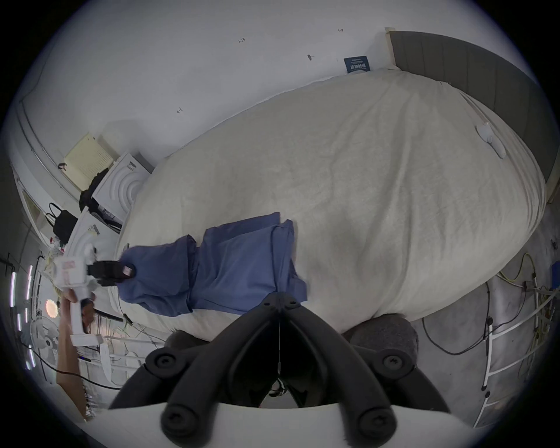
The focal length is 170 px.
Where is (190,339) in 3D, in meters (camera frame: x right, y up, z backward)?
(-0.204, -0.262, -0.282)

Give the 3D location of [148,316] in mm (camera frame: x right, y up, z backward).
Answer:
(-407, -285, -355)

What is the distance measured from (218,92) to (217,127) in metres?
0.331

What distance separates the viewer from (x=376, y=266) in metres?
0.202

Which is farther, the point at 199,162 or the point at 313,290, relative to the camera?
the point at 199,162

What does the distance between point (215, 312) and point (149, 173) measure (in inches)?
61.75

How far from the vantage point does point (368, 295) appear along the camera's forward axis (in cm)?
19.2

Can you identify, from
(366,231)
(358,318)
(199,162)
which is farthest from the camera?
(199,162)

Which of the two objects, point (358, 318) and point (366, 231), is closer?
point (358, 318)

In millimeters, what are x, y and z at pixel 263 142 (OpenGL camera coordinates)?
(-50, 255, -474)

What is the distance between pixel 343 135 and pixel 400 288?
354mm

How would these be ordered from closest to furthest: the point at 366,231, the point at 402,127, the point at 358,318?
the point at 358,318, the point at 366,231, the point at 402,127

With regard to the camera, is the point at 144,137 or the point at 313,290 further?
the point at 144,137

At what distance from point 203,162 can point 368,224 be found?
0.621 meters

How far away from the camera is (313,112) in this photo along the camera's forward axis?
47.7 centimetres

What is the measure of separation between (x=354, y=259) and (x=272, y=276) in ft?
0.397

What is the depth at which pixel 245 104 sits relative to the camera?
94.9 cm

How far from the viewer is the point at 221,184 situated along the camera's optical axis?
438 millimetres

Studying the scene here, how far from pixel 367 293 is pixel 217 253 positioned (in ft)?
0.861

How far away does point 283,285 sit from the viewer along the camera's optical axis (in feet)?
0.743

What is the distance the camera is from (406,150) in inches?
10.45

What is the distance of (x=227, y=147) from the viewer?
56.8cm

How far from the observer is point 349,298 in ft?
0.656
